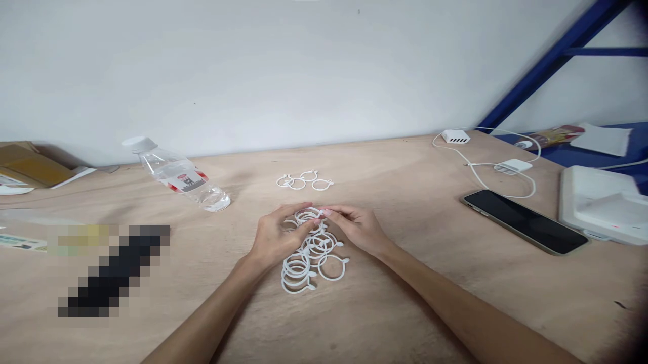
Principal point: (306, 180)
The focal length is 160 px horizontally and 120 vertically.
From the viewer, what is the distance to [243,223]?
0.336 metres

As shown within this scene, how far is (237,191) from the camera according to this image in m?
0.418

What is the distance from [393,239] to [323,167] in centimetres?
27.9

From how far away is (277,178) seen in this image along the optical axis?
433 millimetres

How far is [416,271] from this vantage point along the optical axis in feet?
0.659

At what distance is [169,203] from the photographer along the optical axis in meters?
0.405

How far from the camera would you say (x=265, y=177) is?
0.441 meters

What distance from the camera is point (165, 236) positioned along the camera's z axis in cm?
34.2

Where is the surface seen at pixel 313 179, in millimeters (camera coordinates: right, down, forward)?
(19, -4, 420)

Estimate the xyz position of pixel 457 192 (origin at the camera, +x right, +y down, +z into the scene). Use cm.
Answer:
(33.8, 3.4, 35.2)

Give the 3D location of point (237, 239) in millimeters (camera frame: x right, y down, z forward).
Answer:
(-137, 154, 308)

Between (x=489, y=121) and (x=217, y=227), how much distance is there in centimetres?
93.1

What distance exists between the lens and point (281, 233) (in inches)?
8.74

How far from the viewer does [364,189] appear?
0.375 m

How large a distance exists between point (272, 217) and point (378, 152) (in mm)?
428

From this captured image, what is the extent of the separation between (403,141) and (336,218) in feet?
1.595

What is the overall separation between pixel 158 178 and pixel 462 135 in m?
0.799

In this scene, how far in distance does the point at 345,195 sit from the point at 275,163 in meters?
0.248
